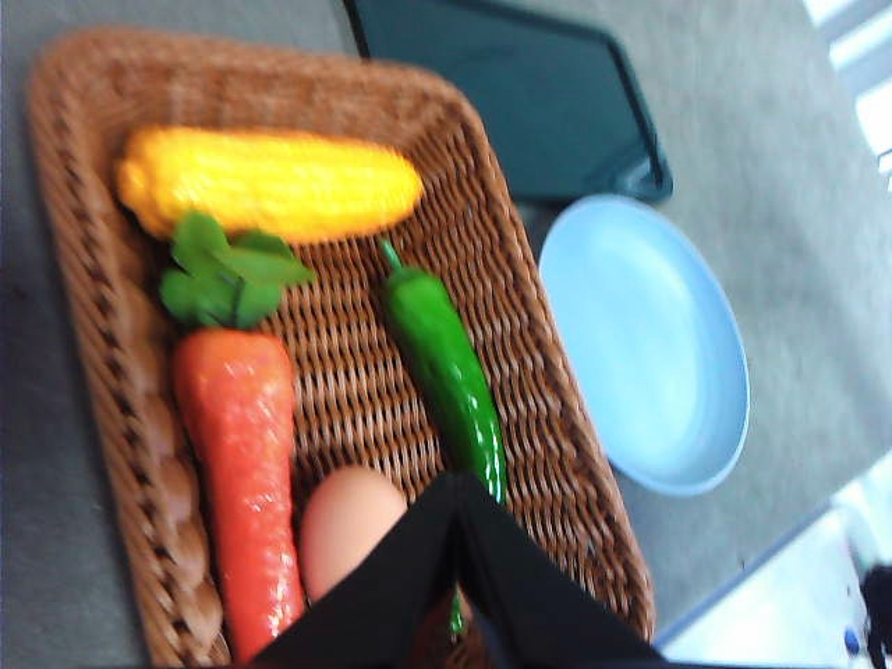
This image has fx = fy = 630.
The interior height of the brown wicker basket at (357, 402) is 5.3 cm.
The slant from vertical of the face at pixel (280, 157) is 80°.
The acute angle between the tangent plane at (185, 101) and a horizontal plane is 73°.
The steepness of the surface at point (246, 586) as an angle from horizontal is 24°.
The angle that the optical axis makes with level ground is 51°.
